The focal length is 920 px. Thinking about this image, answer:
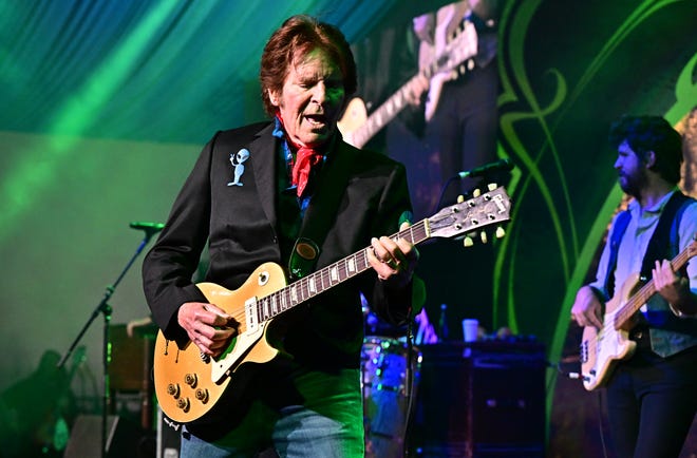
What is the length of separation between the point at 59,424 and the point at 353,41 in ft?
15.9

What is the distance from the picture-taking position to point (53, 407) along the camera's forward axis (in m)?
9.59

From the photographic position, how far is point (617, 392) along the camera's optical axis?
4.91 metres

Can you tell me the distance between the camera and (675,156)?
16.6 feet

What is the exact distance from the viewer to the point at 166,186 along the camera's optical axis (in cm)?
1018

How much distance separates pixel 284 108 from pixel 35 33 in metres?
5.54

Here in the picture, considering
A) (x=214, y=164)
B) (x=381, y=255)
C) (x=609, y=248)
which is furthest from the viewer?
(x=609, y=248)

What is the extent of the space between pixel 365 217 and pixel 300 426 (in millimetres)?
650

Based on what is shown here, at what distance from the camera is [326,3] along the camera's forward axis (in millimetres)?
7898

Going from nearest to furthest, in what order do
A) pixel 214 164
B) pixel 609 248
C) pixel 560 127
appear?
pixel 214 164 → pixel 609 248 → pixel 560 127

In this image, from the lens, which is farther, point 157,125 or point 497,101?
point 157,125

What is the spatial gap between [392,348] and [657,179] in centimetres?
216

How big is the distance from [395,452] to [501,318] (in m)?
1.58

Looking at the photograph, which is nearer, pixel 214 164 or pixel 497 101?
pixel 214 164

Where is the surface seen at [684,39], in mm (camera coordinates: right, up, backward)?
(2166, 1221, -5938)

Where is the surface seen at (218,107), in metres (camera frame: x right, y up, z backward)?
(-1.30, 1.22, -9.21)

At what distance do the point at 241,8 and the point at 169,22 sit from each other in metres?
0.64

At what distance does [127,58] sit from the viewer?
8219mm

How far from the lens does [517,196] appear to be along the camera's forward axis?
701 cm

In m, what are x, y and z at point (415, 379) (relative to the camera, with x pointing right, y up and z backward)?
(0.44, -0.99, -6.08)

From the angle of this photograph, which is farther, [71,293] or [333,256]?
[71,293]

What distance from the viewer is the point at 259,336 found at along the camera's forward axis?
2668 millimetres

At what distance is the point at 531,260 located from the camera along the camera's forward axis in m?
6.96
